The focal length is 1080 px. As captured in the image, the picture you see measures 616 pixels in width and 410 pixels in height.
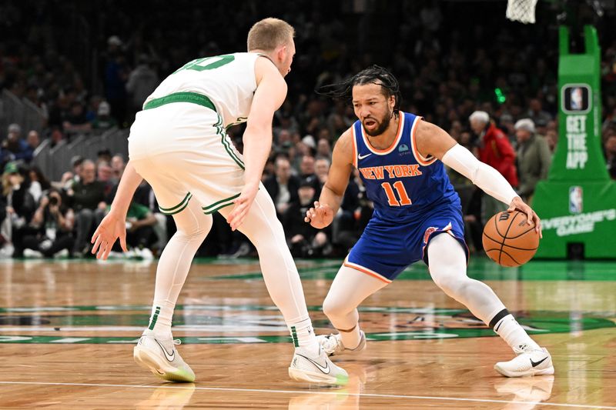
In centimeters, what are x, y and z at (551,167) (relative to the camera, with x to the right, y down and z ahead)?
(326, -51, 1445)

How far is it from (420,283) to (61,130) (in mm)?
12622

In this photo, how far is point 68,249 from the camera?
653 inches

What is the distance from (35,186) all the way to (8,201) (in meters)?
0.50

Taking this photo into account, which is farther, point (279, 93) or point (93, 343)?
point (93, 343)

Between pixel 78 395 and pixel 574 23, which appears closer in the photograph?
pixel 78 395

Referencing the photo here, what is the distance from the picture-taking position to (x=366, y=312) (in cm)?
834

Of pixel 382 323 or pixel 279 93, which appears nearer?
pixel 279 93

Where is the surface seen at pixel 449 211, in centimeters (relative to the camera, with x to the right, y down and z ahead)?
(77, 3, 589)

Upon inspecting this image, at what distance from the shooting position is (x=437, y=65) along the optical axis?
72.6 ft

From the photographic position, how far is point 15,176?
17031mm

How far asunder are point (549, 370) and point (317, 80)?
678 inches

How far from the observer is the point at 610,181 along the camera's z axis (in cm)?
1429

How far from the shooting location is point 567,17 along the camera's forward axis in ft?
47.0

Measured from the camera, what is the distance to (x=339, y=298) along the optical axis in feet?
19.0

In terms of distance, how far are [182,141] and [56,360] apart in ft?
5.23

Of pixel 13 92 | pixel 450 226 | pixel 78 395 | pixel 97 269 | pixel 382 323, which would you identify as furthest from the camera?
pixel 13 92

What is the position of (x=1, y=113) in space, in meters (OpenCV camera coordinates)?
(-6.43, -1.92, 22.61)

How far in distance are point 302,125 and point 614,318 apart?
1287 cm

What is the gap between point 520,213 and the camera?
5.35 meters

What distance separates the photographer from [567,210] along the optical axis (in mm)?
14305

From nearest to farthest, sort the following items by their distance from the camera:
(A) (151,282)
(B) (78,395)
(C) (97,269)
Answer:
(B) (78,395) → (A) (151,282) → (C) (97,269)

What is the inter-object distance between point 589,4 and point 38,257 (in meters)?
8.78
